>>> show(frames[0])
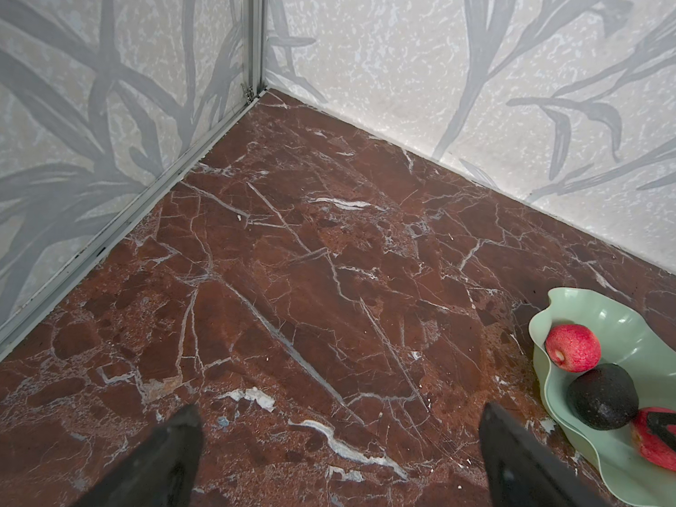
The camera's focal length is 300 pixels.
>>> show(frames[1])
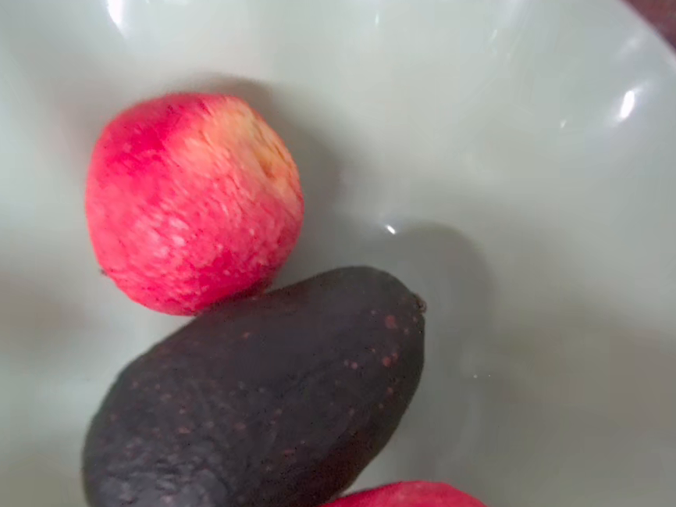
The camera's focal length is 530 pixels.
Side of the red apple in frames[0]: right.
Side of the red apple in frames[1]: left.
